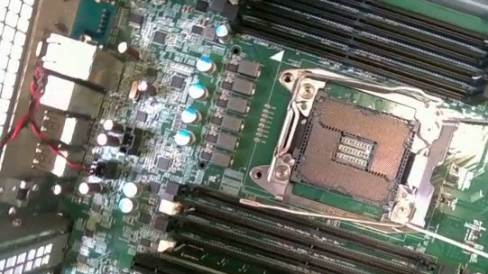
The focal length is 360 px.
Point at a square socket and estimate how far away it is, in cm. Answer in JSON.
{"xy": [352, 150], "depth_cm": 19.7}
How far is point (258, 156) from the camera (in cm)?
19.9
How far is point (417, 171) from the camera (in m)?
0.19
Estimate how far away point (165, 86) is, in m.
0.20
